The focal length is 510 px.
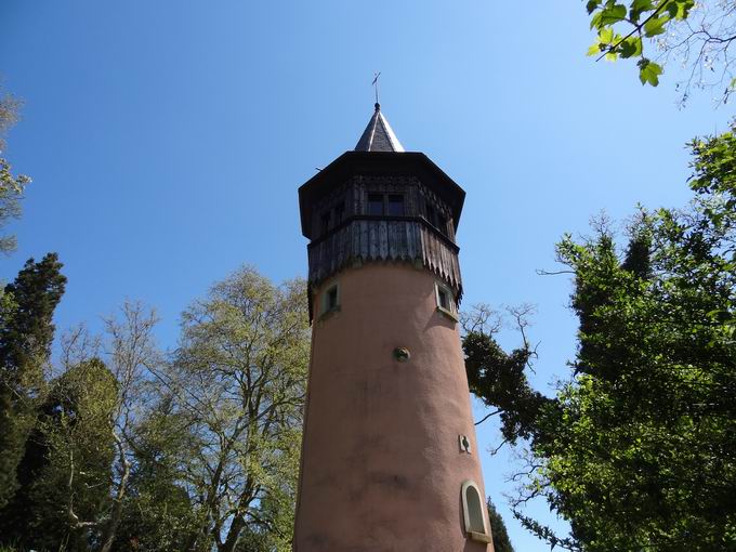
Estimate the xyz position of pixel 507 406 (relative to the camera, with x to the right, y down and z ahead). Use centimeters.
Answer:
(548, 514, 2000)

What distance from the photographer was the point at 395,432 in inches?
439

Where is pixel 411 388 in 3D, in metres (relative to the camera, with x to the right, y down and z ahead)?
(1.03, 2.64, 11.93)

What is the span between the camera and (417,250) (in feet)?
47.2

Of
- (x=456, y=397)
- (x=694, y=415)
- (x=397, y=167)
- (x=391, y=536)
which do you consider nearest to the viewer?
(x=694, y=415)

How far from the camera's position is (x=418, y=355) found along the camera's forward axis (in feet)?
41.2

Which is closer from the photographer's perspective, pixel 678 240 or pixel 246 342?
pixel 678 240

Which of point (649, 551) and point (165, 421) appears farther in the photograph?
point (165, 421)

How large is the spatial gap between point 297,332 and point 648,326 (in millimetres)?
16118

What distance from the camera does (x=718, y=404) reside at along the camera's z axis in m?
7.77

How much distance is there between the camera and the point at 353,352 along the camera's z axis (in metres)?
12.7

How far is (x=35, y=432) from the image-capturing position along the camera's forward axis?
28.4 metres

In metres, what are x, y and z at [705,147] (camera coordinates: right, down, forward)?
(5.76, -2.19, 8.66)

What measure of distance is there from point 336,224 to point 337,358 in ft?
15.6

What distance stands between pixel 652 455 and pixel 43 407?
32.0 metres

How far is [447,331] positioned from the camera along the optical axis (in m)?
13.7

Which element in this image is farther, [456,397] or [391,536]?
[456,397]

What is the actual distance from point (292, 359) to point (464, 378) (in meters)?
9.38

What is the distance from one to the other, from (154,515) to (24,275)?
20447 millimetres

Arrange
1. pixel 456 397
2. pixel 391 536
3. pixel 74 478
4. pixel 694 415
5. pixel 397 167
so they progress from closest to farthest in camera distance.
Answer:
pixel 694 415 < pixel 391 536 < pixel 456 397 < pixel 397 167 < pixel 74 478

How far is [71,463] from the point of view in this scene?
751 inches

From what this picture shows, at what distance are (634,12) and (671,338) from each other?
6270mm

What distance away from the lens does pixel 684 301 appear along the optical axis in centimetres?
842
